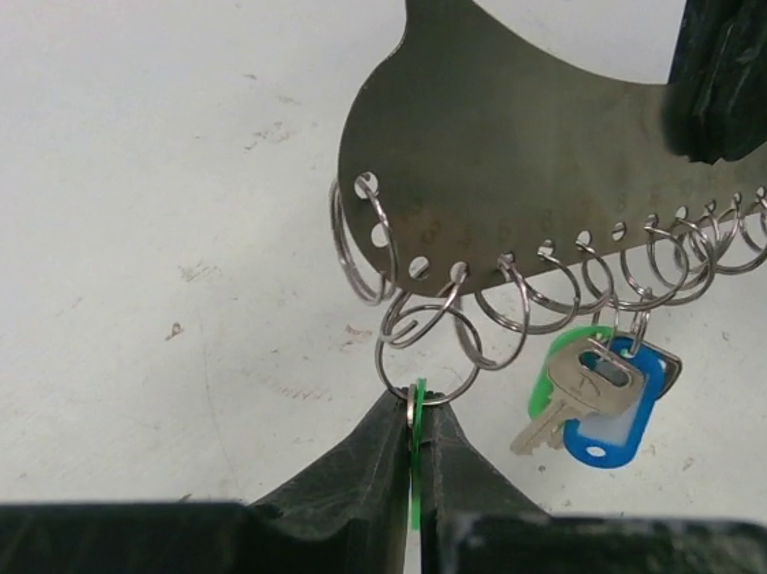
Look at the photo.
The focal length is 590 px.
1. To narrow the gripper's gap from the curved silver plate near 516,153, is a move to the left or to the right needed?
right
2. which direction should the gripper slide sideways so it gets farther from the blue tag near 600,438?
left
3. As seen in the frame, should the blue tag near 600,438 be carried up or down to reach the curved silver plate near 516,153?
up
